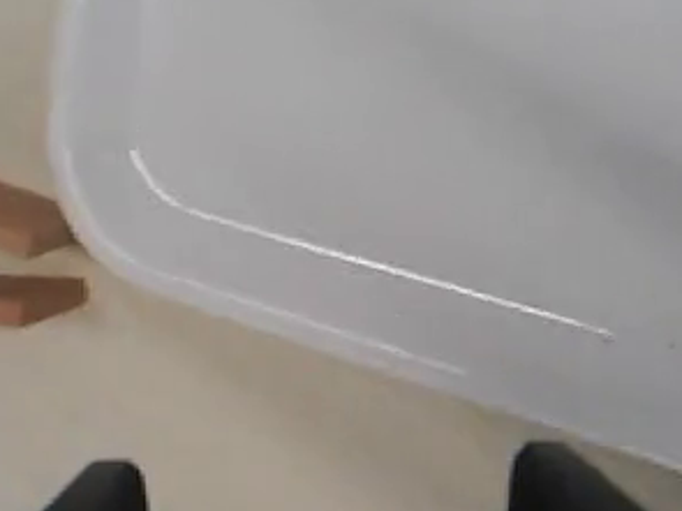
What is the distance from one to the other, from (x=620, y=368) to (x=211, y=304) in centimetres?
8.4

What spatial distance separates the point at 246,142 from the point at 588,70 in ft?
0.230

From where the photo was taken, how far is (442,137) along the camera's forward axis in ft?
0.733

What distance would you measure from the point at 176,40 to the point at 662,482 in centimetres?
13.4

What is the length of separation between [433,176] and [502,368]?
41mm

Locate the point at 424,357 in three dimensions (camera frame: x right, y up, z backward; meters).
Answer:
(0.017, -0.021, -0.234)

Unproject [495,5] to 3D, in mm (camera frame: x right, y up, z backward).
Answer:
(29, 47, -216)

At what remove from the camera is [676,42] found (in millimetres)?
207

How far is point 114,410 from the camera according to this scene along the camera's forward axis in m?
0.264

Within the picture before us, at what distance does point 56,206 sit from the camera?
0.844ft

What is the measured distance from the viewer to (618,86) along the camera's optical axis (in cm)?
21.2

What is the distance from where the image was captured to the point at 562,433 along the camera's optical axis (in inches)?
9.12

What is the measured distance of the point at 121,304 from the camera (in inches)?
10.14

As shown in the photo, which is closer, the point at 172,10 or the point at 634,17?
the point at 634,17

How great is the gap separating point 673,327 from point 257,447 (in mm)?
93

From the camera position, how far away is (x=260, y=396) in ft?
0.825

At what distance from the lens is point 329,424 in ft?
0.811

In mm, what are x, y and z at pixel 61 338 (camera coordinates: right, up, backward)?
(-66, -20, -265)

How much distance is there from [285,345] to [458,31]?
0.250 feet

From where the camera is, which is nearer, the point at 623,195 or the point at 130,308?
the point at 623,195

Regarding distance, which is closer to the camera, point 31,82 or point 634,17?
point 634,17
